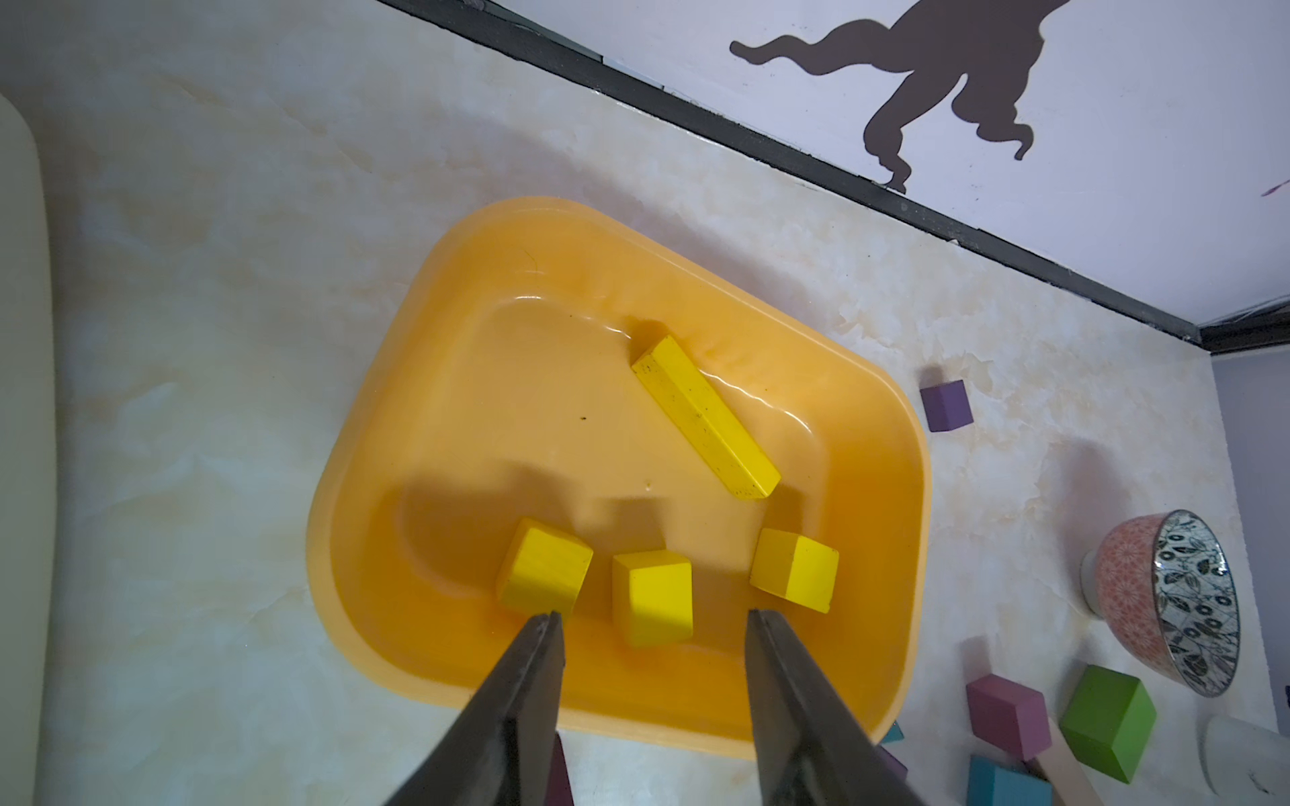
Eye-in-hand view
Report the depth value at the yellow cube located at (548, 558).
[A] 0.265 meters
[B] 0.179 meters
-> [B]
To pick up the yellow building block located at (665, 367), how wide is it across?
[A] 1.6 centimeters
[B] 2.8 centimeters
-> [B]
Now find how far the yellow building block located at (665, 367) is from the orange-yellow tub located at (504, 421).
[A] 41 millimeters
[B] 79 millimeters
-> [B]
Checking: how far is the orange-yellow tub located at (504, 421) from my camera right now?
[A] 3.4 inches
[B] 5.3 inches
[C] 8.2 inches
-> [C]
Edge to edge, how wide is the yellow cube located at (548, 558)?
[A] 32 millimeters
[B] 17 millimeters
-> [A]
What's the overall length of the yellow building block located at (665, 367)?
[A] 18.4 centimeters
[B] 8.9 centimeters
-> [B]
